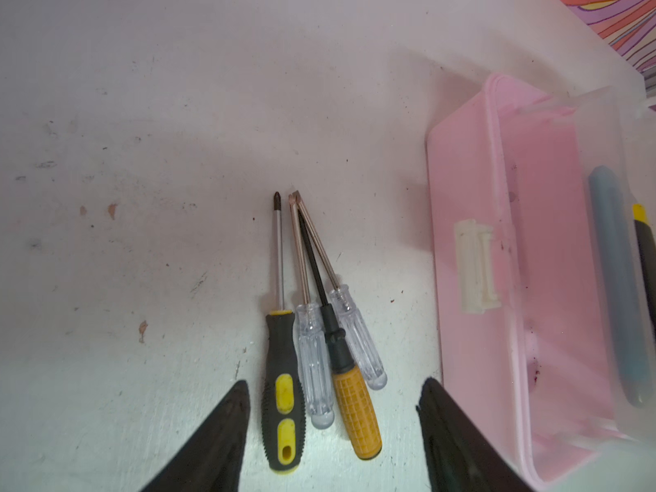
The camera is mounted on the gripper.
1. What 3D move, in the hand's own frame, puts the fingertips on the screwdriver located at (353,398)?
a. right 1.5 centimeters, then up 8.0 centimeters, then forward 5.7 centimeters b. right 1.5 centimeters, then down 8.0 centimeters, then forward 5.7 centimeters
b.
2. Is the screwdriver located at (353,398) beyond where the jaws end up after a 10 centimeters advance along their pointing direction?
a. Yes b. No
b.
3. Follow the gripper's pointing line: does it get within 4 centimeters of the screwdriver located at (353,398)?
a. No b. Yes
a.
